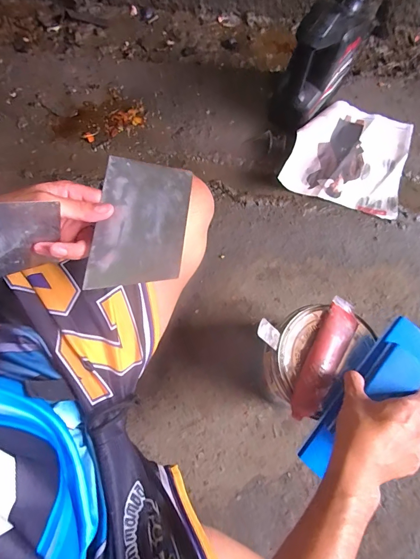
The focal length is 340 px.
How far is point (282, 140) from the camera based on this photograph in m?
0.770

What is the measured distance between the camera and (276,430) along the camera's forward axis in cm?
66.9

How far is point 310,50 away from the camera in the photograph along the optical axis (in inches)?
22.59

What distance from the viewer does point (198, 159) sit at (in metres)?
0.797

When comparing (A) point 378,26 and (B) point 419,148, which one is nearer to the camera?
(B) point 419,148

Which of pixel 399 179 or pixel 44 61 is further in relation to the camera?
pixel 44 61

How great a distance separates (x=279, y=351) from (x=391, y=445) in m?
0.177

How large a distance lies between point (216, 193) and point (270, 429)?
0.507 m

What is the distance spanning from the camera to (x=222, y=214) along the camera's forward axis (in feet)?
2.534

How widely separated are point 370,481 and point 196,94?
2.779 ft

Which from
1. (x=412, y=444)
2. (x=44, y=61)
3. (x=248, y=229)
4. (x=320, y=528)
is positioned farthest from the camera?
(x=44, y=61)

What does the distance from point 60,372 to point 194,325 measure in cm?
35.8

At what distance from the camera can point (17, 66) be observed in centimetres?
85.7

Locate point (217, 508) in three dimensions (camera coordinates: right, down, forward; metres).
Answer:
(0.015, 0.410, 0.652)

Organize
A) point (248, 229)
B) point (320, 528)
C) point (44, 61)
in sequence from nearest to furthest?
point (320, 528) < point (248, 229) < point (44, 61)

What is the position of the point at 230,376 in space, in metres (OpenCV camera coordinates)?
(0.042, 0.191, 0.698)

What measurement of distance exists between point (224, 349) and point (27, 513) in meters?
0.458

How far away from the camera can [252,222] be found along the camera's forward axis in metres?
0.768

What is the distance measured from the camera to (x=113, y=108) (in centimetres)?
82.7

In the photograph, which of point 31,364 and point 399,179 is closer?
point 31,364

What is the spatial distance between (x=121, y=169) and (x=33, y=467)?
286 millimetres

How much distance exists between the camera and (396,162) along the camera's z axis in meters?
0.772

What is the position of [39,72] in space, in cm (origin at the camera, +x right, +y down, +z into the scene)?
(-43.7, -53.1, 85.6)
